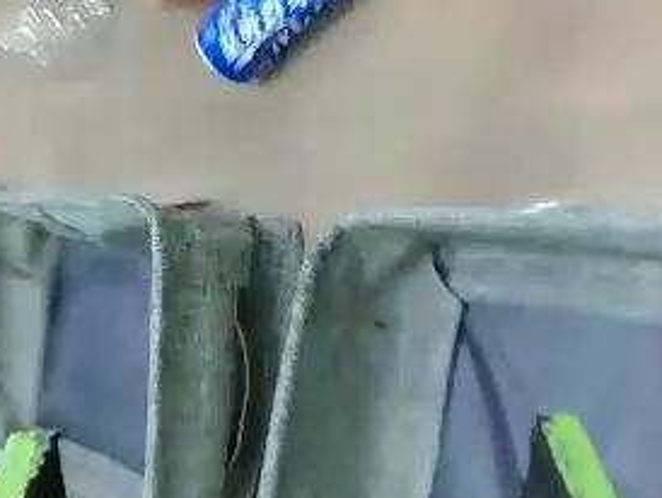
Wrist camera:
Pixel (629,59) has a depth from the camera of 41.0 cm.
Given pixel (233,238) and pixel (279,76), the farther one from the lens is pixel (279,76).
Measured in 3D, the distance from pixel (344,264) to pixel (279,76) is 20.2 cm.
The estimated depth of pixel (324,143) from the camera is 53.9 cm.
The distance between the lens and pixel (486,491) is 41.8 cm.
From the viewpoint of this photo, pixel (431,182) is 48.0 cm away.
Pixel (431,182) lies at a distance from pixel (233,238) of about 11.8 cm.
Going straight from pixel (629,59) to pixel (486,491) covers 22.5 cm.
